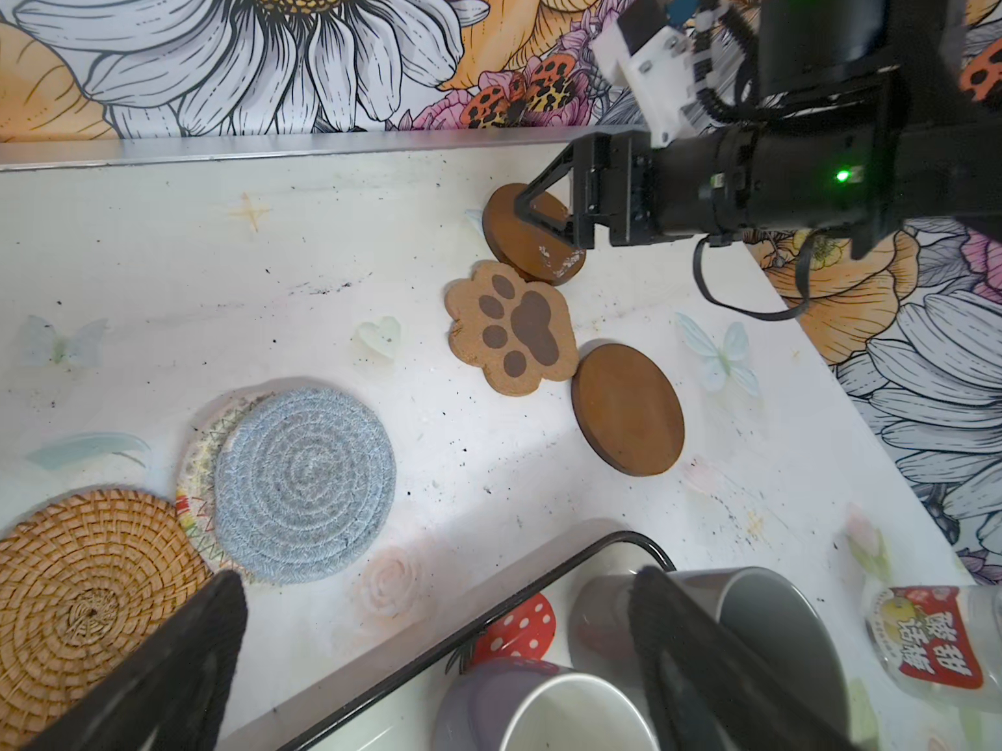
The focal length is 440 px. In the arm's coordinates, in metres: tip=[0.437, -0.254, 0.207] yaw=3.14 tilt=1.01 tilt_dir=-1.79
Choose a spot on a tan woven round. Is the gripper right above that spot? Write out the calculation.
Tan woven round: pixel (77, 584)
Going straight down, the gripper lands at: (328, 607)
Error right in the picture ≈ -0.124 m
Error up in the picture ≈ 0.010 m
Picture right, in the arm's axes = (cos(yaw), sin(yaw)) = (cos(3.14), sin(3.14)) = (-1.000, 0.002)
Picture up, in the arm's axes = (-sin(yaw), cos(yaw)) = (-0.002, -1.000)
Move = error right × picture right + error up × picture up = -0.124 × (-1.000, 0.002) + 0.010 × (-0.002, -1.000) = (0.124, -0.010) m
Goal = tip + move = (0.437, -0.254) + (0.124, -0.010) = (0.561, -0.264) m
Distance to move = √(0.124² + (-0.010)²) = 0.124 m
Lined up (within 0.02 m)? 0.124 ≥ 0.02, so no
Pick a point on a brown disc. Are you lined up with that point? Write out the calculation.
Brown disc: pixel (628, 411)
Going straight down, the gripper lands at: (328, 607)
Error right in the picture ≈ 0.235 m
Error up in the picture ≈ 0.135 m
Picture right, in the arm's axes = (cos(yaw), sin(yaw)) = (cos(3.14), sin(3.14)) = (-1.000, 0.002)
Picture up, in the arm's axes = (-sin(yaw), cos(yaw)) = (-0.002, -1.000)
Move = error right × picture right + error up × picture up = 0.235 × (-1.000, 0.002) + 0.135 × (-0.002, -1.000) = (-0.235, -0.135) m
Goal = tip + move = (0.437, -0.254) + (-0.235, -0.135) = (0.202, -0.389) m
Distance to move = √((-0.235)² + (-0.135)²) = 0.271 m
Lined up (within 0.02 m)? 0.271 ≥ 0.02, so no
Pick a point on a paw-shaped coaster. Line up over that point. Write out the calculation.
Paw-shaped coaster: pixel (511, 335)
Going straight down, the gripper lands at: (328, 607)
Error right in the picture ≈ 0.128 m
Error up in the picture ≈ 0.187 m
Picture right, in the arm's axes = (cos(yaw), sin(yaw)) = (cos(3.14), sin(3.14)) = (-1.000, 0.002)
Picture up, in the arm's axes = (-sin(yaw), cos(yaw)) = (-0.002, -1.000)
Move = error right × picture right + error up × picture up = 0.128 × (-1.000, 0.002) + 0.187 × (-0.002, -1.000) = (-0.128, -0.187) m
Goal = tip + move = (0.437, -0.254) + (-0.128, -0.187) = (0.309, -0.441) m
Distance to move = √((-0.128)² + (-0.187)²) = 0.227 m
Lined up before the move (within 0.02 m)? 0.227 ≥ 0.02, so no
